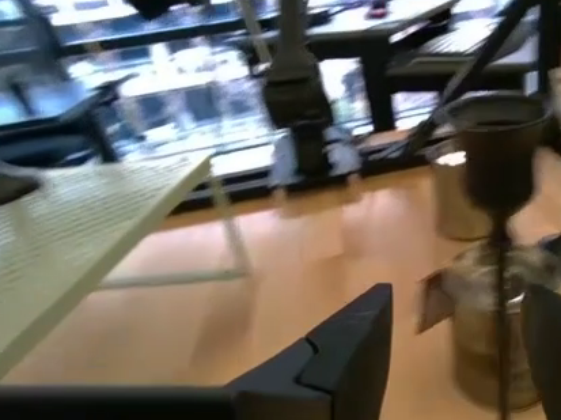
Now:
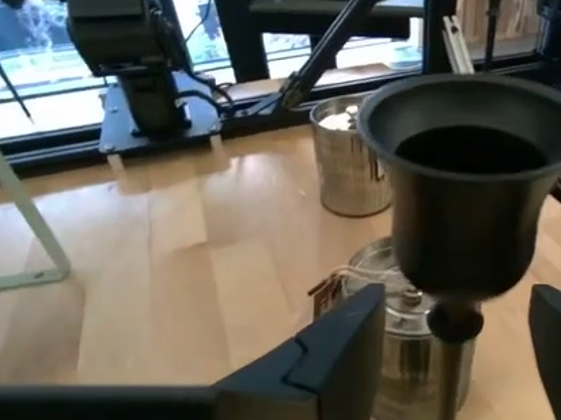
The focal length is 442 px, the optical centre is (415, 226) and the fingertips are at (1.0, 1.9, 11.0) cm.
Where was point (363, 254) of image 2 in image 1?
[464, 256]
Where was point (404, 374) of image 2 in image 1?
[490, 350]
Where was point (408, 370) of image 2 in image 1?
[493, 346]
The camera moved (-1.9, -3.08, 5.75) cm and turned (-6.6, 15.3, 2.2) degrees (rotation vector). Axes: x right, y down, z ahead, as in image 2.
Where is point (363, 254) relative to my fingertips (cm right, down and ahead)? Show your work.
In image 1: (464, 256)
Lens distortion: small
Without the rotation = (464, 256) rotated by (6.6, -15.3, -2.2) degrees = (345, 205)
Disparity in y = 205 - 254 = -49 px
Pixels from centre = 205 - 226 = -21 px
Depth = (focal length * move down - pixels from centre * move ahead) / disparity = (442 * (-3.08) - (-21) * 5.75) / (-49) = (-1361.36 - (-120.75)) / (-49) = -1240.61 / (-49) = 25.3 cm
Right of the camera = (x - centre x) * depth / focal length = (363 - 415) * 25.3 / 442 = -3.0 cm
Down from the camera = (y - centre y) * depth / focal length = (254 - 226) * 25.3 / 442 = 1.6 cm
Offset = (right, down, depth) - fingertips = (-3.0, 1.6, 25.3) - (1.0, 1.9, 11.0) = (-4.0, -0.3, 14.3) cm
Between the fingers? no
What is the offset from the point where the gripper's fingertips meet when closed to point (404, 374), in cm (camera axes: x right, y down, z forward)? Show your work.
In image 1: (490, 350)
Lens distortion: small
Without the rotation = (490, 350) rotated by (6.6, -15.3, -2.2) degrees = (374, 295)
Disparity in y = 295 - 374 = -79 px
Pixels from centre = 295 - 226 = 69 px
Depth = (focal length * move down - pixels from centre * move ahead) / disparity = (442 * (-3.08) - 69 * 5.75) / (-79) = (-1361.36 - 396.75) / (-79) = -1758.11 / (-79) = 22.3 cm
Right of the camera = (x - centre x) * depth / focal length = (404 - 415) * 22.3 / 442 = -0.6 cm
Down from the camera = (y - centre y) * depth / focal length = (374 - 226) * 22.3 / 442 = 7.5 cm
Offset = (right, down, depth) - fingertips = (-0.6, 7.5, 22.3) - (1.0, 1.9, 11.0) = (-1.6, 5.6, 11.3) cm
Between the fingers? no
